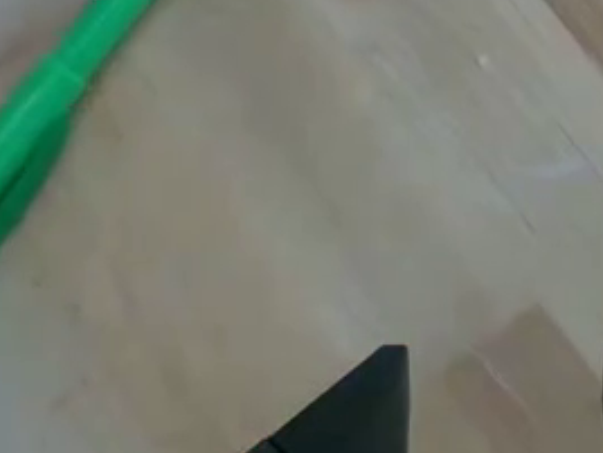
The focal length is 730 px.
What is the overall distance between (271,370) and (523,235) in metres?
0.066

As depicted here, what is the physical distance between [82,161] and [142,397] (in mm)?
59

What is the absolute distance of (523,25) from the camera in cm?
17.0

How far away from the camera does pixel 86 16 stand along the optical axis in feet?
0.616

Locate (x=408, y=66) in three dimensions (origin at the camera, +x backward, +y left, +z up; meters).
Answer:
(-0.176, -0.026, 0.038)

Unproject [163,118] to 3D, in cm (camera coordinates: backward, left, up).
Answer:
(-18.8, 3.2, 2.6)

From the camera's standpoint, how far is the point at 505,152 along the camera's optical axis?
0.547 ft

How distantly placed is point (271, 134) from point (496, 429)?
87 mm

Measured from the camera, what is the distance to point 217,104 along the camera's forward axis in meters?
0.185

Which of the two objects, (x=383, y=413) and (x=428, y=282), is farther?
(x=428, y=282)

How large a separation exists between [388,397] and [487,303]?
3.33 inches

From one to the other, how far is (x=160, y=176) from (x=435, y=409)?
0.085 metres

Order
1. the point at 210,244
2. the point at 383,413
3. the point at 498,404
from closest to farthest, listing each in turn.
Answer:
the point at 383,413 → the point at 498,404 → the point at 210,244

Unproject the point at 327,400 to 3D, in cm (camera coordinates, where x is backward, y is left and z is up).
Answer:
(-8.4, -0.3, -2.0)

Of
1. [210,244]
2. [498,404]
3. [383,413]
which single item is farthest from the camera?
[210,244]

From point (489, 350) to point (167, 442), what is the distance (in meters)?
0.077

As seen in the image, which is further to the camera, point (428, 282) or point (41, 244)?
point (41, 244)

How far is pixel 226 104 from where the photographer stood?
0.185m

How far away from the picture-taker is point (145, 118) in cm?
18.9

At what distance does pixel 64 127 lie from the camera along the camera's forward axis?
18.9 cm

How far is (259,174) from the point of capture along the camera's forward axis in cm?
18.0

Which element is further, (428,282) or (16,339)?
(16,339)

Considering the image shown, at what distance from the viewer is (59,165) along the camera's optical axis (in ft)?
0.631
